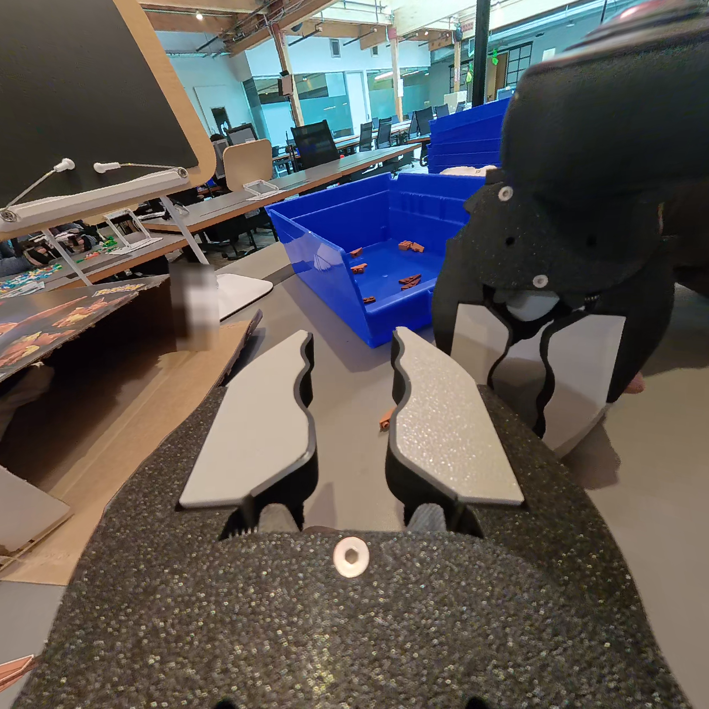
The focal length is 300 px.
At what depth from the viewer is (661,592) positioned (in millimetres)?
123

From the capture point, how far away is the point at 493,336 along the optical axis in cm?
15.1

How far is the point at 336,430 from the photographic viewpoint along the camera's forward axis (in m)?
0.22

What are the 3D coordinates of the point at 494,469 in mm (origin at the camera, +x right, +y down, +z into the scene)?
(32, 26, 68)

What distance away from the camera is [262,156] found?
1.81m

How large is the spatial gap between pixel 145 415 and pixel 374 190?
44.6cm

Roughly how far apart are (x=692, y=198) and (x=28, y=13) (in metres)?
0.61

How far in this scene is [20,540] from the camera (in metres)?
0.18

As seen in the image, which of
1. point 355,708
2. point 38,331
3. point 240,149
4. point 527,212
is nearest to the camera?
point 355,708

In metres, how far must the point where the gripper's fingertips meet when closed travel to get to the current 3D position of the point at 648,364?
0.23

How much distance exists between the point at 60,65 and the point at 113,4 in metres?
0.11

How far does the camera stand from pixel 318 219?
1.533 ft

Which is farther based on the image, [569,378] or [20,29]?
[20,29]

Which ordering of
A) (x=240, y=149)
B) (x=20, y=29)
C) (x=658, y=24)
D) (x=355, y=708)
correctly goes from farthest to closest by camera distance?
(x=240, y=149) > (x=20, y=29) > (x=658, y=24) > (x=355, y=708)

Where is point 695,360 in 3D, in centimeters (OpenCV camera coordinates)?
(24.3, 0.4, 21.2)

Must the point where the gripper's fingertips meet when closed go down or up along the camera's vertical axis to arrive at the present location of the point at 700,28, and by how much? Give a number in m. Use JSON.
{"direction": "up", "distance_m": 0.050}

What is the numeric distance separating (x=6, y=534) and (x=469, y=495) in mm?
261

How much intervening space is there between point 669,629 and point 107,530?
0.631ft

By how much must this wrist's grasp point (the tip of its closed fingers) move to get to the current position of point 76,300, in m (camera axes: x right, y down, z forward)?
(-0.292, -0.047, 0.170)

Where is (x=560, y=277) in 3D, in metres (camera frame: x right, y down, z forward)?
(0.091, -0.034, 0.131)

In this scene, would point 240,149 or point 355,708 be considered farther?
point 240,149

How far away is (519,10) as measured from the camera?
4.96m

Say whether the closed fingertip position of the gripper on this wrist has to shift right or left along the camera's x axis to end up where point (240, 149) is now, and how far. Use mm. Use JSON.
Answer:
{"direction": "left", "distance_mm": 641}

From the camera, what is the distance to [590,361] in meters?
0.14

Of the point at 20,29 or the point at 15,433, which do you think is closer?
the point at 15,433

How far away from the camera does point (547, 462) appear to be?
69 millimetres

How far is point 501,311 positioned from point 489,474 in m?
0.12
